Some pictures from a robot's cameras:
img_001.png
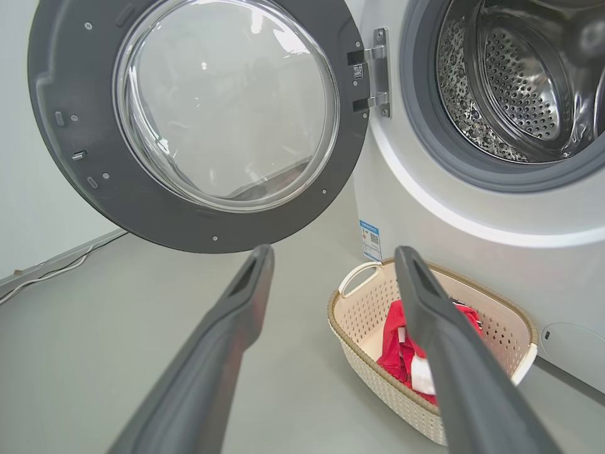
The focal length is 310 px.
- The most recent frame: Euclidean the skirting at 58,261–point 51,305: 23.7 centimetres
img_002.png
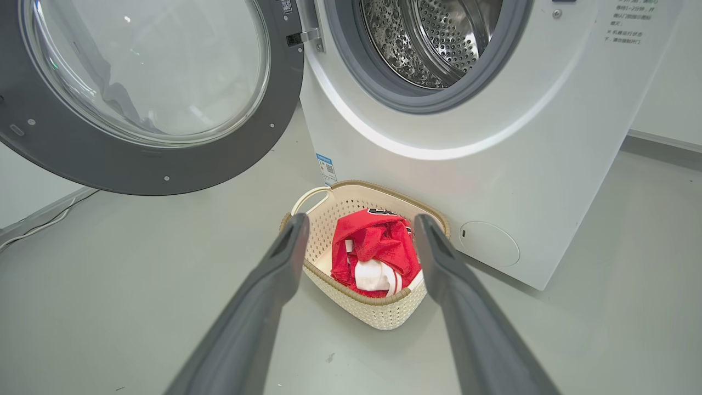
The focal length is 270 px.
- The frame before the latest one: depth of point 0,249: 100.9 centimetres
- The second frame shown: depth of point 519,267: 47.1 centimetres
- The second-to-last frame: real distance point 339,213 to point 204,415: 102.2 centimetres
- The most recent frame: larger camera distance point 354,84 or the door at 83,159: point 354,84
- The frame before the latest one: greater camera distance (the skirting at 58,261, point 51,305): the skirting at 58,261
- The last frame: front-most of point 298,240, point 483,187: point 298,240
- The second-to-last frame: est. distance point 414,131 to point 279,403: 51.6 centimetres
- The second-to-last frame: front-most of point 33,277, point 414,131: point 414,131
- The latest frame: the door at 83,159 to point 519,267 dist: 64.8 centimetres
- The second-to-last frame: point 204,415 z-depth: 6.0 centimetres
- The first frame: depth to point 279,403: 52.3 centimetres
